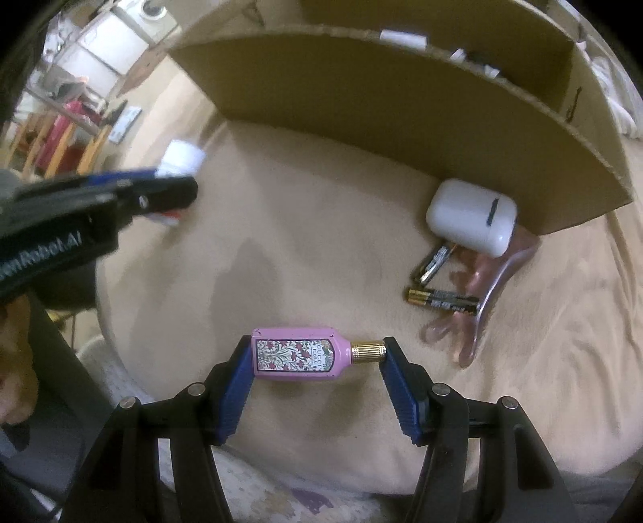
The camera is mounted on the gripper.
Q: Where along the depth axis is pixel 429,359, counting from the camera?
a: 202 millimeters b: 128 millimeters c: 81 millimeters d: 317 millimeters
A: b
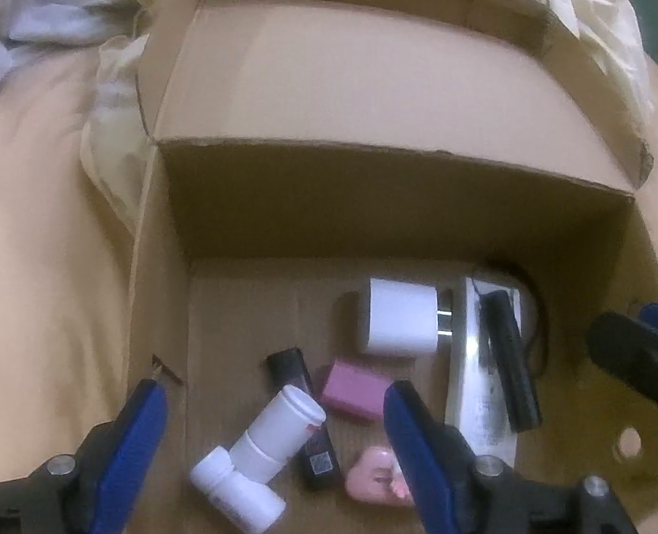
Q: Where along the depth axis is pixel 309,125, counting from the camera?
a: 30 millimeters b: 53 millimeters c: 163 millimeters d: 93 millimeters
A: c
